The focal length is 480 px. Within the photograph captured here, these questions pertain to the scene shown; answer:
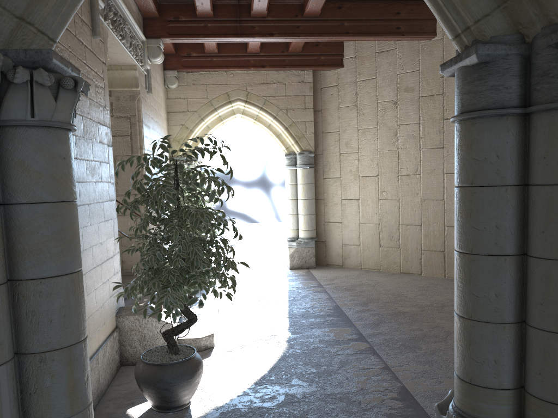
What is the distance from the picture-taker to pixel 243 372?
3.40 meters

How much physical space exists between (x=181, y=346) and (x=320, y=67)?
5.12m

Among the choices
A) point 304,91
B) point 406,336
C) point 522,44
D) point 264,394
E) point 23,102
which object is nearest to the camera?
point 23,102

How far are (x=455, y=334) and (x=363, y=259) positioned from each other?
533 cm

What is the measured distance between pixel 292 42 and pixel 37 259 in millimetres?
5655

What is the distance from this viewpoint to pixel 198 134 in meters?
7.12

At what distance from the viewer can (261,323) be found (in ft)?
15.0

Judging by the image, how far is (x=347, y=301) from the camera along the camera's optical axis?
5288 mm

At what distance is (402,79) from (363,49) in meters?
0.77

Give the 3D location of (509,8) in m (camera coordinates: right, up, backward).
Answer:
(0.72, 0.70, -1.52)

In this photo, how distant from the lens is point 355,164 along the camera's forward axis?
701 centimetres

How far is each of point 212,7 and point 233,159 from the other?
12.9ft

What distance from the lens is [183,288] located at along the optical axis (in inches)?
117

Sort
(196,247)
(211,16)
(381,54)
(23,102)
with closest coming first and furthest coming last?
1. (23,102)
2. (196,247)
3. (211,16)
4. (381,54)

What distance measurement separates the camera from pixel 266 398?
298cm

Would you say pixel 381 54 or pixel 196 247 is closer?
pixel 196 247

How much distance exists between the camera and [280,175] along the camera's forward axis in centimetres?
903

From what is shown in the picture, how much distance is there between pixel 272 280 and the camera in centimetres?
654

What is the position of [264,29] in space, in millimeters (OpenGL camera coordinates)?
(-161, 2252, -5381)

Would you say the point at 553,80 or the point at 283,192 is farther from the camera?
the point at 283,192

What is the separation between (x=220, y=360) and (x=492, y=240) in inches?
99.5

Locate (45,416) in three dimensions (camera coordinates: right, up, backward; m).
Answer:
(-0.73, -0.58, -1.52)
